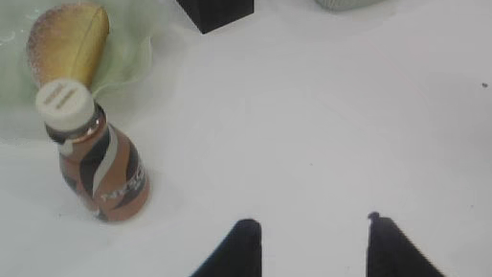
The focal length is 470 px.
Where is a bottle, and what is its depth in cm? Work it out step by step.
Position in the image: (100, 165)
Opposite edges: (62, 172), (114, 128)
Span in pixels = √((114 - 62)² + (172 - 128)²) = 68 px
Physical span ≈ 5.0 cm
Depth = focal length · physical span / span in pixels = 470 · 5.0 / 68 = 34.6 cm
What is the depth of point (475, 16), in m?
0.61
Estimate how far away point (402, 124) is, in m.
0.52
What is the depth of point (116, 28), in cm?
52.6
